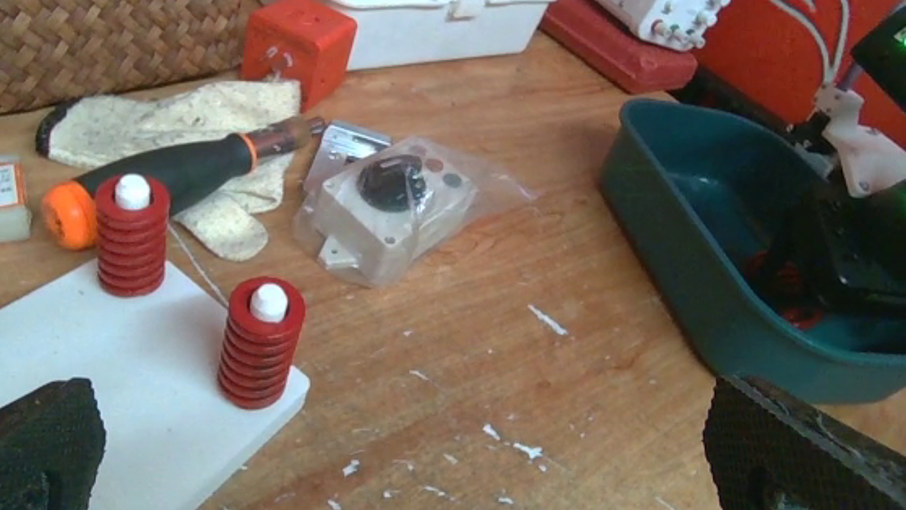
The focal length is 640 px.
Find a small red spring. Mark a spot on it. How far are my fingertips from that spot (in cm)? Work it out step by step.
Where the fingertips would meet: at (402, 409), depth: about 9.5 cm
Small red spring: at (258, 348), depth: about 24.0 cm
Forward = object depth - fingertip depth = 24.0 - 9.5 = 14.5 cm
Right of the fingertips: about -5.3 cm
Down from the fingertips: about 2.8 cm
Straight-line distance = sqrt(forward^2 + right^2 + down^2) = sqrt(14.5^2 + (-5.3)^2 + 2.8^2) = 15.7 cm
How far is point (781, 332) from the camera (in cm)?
32.7
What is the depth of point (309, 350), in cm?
31.4
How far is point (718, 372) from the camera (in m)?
0.370
